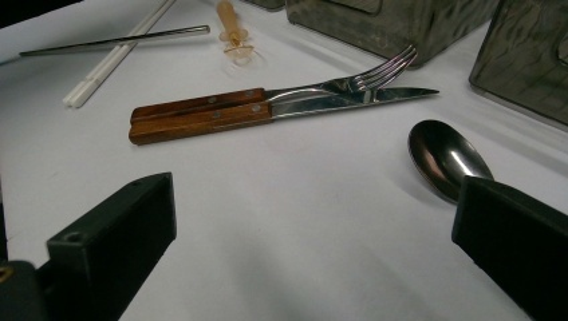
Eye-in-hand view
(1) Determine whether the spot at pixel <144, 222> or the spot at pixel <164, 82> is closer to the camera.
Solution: spot at pixel <144, 222>
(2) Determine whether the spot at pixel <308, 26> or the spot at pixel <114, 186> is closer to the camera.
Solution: spot at pixel <114, 186>
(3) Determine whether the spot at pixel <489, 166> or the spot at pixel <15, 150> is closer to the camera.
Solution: spot at pixel <489, 166>
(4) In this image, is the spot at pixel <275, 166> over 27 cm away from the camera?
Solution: no
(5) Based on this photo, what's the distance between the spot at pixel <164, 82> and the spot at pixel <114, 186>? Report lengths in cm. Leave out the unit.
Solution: 11.1
